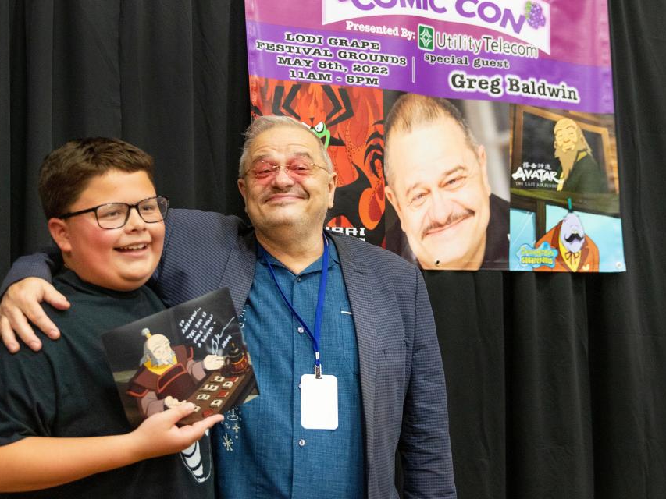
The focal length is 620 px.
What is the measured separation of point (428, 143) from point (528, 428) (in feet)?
4.08

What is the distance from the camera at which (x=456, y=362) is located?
8.20 feet

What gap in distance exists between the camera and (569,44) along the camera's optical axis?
2694mm

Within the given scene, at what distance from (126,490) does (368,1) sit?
76.0 inches

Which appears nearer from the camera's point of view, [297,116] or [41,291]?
[41,291]

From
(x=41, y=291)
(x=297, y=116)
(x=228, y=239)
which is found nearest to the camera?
(x=41, y=291)

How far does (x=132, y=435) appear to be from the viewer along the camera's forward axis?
1099 mm

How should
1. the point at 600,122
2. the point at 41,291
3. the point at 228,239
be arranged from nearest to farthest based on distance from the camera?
the point at 41,291, the point at 228,239, the point at 600,122

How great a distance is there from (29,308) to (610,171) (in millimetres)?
2437

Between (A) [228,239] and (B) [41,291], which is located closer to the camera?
(B) [41,291]

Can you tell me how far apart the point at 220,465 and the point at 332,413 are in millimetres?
308

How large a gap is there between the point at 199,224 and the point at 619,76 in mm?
2115

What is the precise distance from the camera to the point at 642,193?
2.84m

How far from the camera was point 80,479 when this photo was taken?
1151 mm

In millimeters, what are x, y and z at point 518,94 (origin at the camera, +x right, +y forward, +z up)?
(783, 2621, 653)

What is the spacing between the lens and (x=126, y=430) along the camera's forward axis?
3.85ft

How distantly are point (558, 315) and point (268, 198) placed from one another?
5.04ft

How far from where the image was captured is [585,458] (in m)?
2.68

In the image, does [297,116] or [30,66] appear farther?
[297,116]

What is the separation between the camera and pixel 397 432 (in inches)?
66.8

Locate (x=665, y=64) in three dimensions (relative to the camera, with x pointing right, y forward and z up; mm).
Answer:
(1533, 2874, 855)

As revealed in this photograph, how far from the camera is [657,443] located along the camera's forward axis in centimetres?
279

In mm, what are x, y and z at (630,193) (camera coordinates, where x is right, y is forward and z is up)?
(1348, 2825, 253)
